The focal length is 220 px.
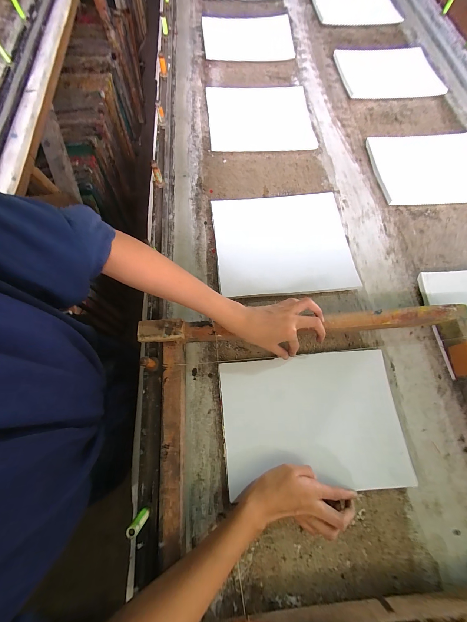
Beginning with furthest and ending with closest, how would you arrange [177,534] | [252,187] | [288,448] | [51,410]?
[252,187] > [288,448] > [177,534] > [51,410]

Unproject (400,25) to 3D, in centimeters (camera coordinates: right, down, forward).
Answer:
(58.2, -99.5, 77.9)

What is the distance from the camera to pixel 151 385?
1.136 feet

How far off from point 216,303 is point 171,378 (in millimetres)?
131

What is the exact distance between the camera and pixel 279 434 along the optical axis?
1.135 feet

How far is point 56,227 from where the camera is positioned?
22.3cm

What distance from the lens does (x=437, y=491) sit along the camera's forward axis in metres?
0.335

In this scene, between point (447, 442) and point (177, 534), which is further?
point (447, 442)

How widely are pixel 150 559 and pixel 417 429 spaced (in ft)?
1.401

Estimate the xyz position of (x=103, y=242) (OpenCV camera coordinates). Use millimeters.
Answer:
(-150, -79, 258)

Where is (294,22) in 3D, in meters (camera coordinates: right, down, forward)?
(0.208, -0.976, 0.758)

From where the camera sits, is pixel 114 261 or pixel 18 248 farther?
pixel 114 261

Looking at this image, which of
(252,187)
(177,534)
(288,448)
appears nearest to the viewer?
(177,534)

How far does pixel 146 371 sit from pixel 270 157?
562mm

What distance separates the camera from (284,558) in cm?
30.6

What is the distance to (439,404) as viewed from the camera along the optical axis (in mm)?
374

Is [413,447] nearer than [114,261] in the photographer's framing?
No

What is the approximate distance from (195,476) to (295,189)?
0.596 metres

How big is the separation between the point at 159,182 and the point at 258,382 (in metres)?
0.436

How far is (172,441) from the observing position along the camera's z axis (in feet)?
0.999

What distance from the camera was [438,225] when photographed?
0.496 m

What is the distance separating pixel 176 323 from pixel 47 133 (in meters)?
0.823

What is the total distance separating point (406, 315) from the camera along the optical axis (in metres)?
0.372
